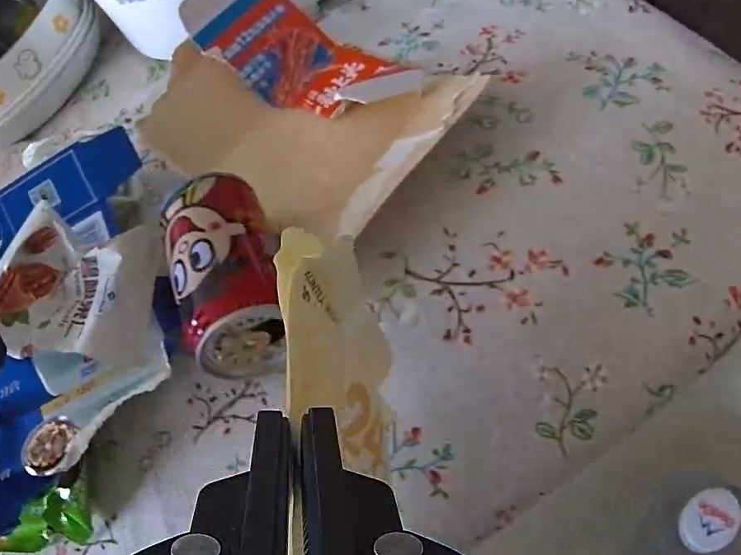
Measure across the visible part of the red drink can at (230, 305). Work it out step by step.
Actual size ≈ 9.7 cm
Edges: (209, 174), (243, 378)
Size in pixels = √((243 − 209)² + (378 − 174)²) = 207 px
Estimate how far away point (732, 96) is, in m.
0.217
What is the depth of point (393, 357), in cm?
23.9
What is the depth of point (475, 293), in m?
0.237
